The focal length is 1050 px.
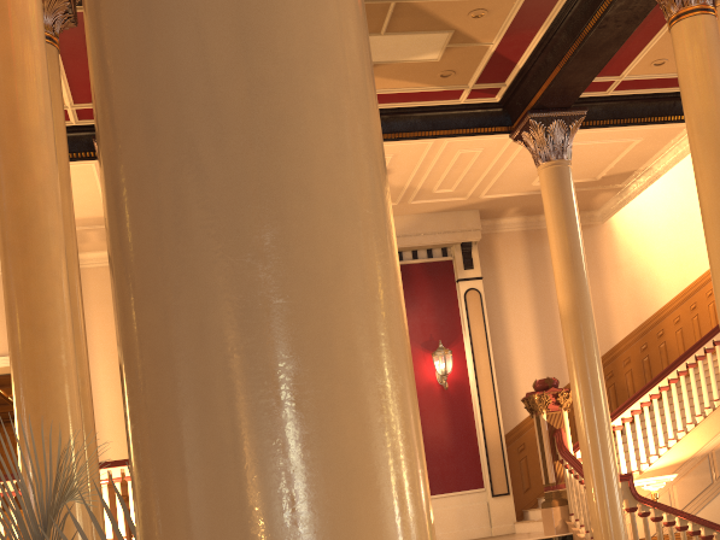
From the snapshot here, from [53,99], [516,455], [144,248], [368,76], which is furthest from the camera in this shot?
[516,455]

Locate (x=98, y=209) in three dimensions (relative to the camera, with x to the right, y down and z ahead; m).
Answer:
(-3.24, -0.72, 13.49)

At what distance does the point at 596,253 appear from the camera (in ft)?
53.9

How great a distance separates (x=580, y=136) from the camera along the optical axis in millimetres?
13165

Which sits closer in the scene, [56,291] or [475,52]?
[56,291]

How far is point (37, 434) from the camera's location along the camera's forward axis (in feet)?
18.6

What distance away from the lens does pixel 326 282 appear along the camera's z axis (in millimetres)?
1163

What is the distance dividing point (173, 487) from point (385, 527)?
0.23m

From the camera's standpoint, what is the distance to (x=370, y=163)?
4.16 ft

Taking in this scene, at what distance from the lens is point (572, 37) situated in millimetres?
9692

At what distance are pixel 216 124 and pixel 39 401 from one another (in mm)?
4873

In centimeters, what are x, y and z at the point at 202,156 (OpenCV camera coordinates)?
(-17, -12, 118)

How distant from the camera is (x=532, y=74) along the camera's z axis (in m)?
10.7

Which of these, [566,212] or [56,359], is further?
[566,212]

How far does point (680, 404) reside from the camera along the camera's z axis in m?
14.4

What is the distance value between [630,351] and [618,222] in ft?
6.84

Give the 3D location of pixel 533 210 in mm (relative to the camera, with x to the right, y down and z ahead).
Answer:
(2658, -896, 16069)

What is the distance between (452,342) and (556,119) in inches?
205

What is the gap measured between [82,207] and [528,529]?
7.28 metres

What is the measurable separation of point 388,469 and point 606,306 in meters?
15.6

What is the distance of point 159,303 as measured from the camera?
1171mm

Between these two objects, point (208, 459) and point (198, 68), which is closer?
point (208, 459)

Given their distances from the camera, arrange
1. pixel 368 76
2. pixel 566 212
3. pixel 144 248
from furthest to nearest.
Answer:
pixel 566 212 → pixel 368 76 → pixel 144 248
